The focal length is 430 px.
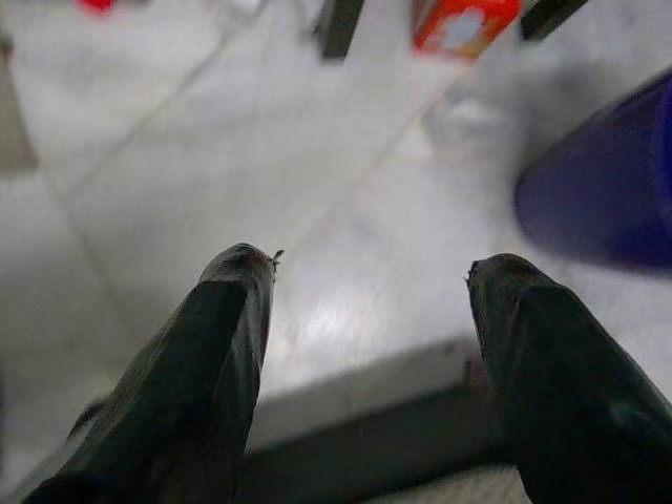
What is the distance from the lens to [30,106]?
56.8 cm

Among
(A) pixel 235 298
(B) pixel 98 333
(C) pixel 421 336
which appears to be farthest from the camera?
(C) pixel 421 336

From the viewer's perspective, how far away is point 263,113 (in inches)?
24.96

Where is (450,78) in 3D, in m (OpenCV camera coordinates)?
(0.186, -0.278, 0.698)

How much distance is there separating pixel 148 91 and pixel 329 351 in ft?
1.466

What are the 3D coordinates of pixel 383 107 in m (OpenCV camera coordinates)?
(0.073, -0.221, 0.672)

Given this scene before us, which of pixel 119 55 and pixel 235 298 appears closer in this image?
pixel 235 298

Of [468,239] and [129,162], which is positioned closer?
[129,162]

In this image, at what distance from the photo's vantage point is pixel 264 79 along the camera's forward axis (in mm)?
635

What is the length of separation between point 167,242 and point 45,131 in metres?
0.212

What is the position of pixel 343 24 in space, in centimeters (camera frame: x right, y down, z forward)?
(0.9, -29.3, 55.9)

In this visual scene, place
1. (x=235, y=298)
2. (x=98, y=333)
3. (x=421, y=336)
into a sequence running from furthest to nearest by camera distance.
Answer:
(x=421, y=336), (x=98, y=333), (x=235, y=298)

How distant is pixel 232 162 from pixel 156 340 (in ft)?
1.935

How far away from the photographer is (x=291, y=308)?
614mm

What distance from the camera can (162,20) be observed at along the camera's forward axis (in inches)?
23.82

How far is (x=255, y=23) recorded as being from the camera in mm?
633

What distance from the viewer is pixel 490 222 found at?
0.705 metres

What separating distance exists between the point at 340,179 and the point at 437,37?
25.0cm

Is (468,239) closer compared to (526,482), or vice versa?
(526,482)

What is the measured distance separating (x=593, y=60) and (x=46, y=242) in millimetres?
942

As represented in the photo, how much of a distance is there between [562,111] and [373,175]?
38.0 cm

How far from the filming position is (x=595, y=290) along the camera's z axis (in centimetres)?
74.4

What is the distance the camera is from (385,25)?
2.205 ft
